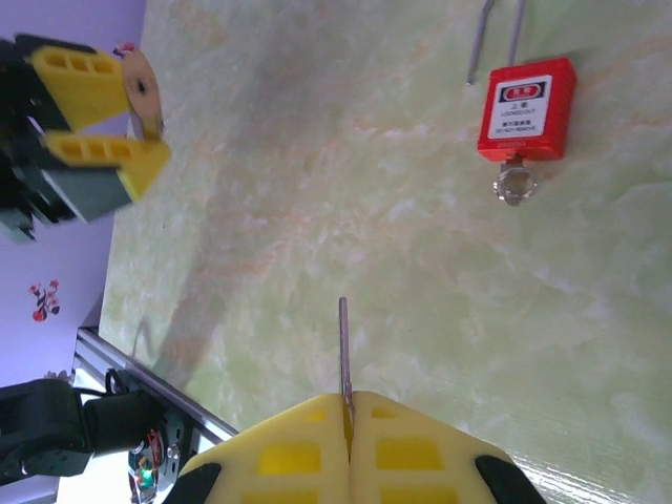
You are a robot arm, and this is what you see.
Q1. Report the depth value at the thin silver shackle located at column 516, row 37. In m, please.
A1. 0.230 m

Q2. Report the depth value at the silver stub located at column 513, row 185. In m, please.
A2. 0.213 m

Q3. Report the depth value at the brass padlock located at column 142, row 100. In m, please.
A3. 0.230 m

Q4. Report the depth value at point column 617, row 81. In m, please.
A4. 0.194 m

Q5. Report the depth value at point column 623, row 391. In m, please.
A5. 0.180 m

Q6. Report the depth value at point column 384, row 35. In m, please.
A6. 0.299 m

